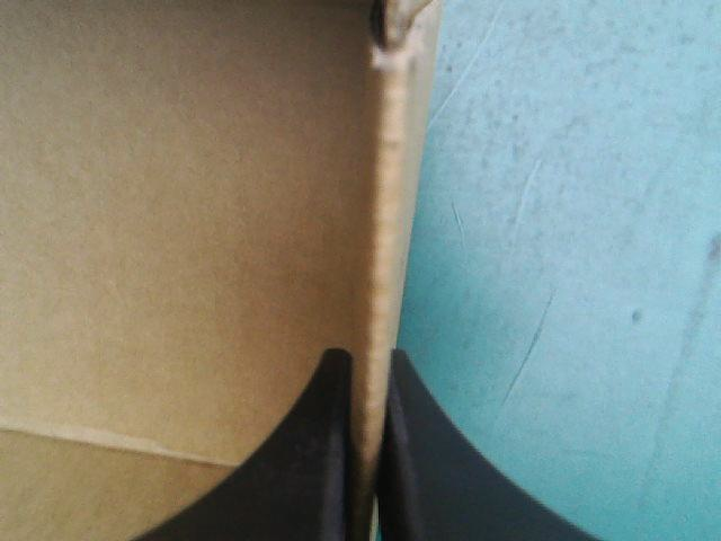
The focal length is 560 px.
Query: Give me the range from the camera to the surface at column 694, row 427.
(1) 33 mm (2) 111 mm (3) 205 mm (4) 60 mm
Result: 3
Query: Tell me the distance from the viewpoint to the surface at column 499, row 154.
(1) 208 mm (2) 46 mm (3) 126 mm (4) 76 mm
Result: 1
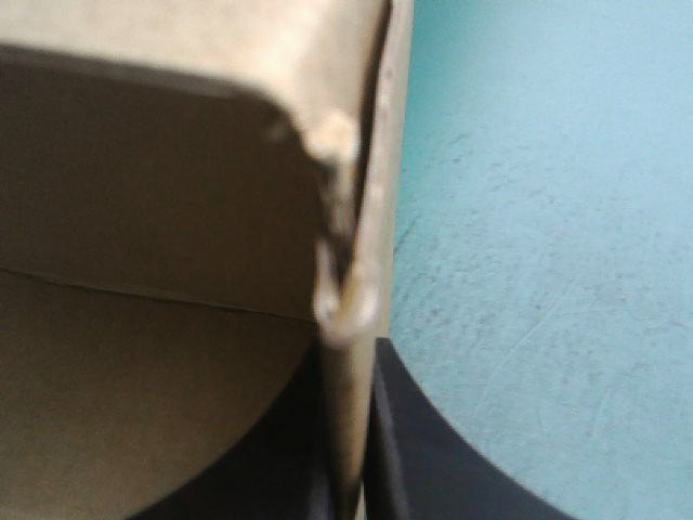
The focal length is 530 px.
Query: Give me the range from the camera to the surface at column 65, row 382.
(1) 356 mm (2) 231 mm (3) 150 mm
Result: 2
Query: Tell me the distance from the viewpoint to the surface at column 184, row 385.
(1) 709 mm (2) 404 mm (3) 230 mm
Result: 3
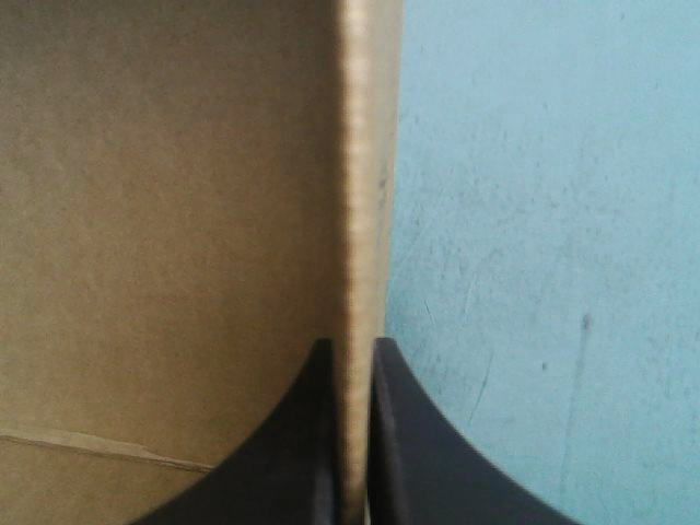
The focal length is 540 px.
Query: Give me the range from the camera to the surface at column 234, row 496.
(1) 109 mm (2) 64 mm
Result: 2
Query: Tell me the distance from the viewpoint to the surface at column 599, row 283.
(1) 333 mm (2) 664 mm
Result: 1
